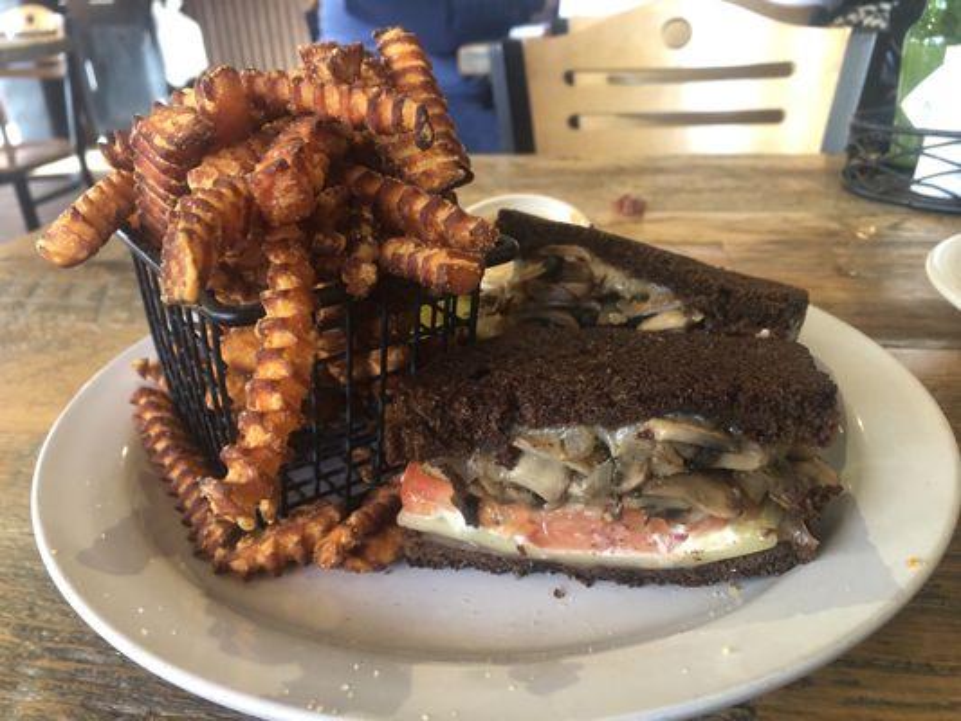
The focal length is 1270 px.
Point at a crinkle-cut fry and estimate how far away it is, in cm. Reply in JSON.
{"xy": [273, 384], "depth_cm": 32.5}
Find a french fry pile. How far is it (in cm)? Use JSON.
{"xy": [280, 244], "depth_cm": 33.3}
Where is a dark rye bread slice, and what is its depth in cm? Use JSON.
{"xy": [606, 388], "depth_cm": 36.6}
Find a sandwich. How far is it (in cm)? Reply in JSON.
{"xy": [613, 456], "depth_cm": 37.2}
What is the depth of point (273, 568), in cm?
36.8
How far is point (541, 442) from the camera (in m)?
0.37
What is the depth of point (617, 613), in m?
0.36
